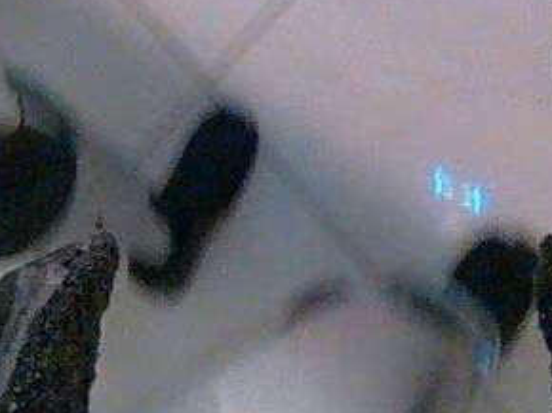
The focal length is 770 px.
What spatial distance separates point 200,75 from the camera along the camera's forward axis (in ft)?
2.460

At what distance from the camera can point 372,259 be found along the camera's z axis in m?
0.678

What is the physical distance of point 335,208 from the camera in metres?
0.684

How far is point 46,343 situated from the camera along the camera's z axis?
0.086 m

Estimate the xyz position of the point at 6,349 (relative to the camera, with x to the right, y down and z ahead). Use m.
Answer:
(-0.029, 0.015, 0.082)

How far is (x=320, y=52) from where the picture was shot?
0.706 meters

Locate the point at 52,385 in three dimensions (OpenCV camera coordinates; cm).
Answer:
(-2.5, 2.0, 8.7)

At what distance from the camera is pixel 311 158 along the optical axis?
69.7 cm

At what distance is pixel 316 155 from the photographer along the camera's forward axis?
0.695 meters

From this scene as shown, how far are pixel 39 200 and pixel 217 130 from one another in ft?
1.155

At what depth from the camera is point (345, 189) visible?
68.2 centimetres

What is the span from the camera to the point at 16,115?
1.216 ft

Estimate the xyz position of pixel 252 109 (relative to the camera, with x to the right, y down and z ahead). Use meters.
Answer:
(-0.023, -0.092, 0.723)
